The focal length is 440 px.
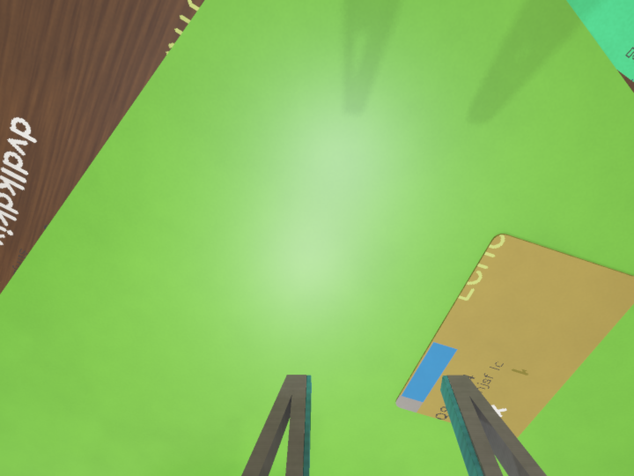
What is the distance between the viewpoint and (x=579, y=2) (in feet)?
0.349

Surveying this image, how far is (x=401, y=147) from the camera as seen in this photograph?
127mm

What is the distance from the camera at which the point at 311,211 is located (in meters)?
0.140

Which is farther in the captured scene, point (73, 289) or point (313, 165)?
point (73, 289)

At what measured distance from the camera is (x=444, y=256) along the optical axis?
5.66 inches

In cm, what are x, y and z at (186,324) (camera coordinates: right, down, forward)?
(-5.1, 3.4, 16.9)

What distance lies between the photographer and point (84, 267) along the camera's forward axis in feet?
0.523

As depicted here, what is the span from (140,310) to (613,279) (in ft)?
0.547

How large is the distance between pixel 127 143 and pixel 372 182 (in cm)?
7.6

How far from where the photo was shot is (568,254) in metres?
0.139

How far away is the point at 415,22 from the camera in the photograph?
0.111 metres

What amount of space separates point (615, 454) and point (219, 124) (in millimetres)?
204

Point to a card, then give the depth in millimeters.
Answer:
[519,330], 154 millimeters

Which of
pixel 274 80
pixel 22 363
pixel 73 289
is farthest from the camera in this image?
pixel 22 363

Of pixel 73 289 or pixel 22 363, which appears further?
pixel 22 363

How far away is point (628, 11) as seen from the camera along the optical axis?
4.19 inches

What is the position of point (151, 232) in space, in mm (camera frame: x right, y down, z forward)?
(-57, -2, 149)

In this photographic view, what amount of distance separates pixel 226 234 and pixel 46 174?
0.202ft
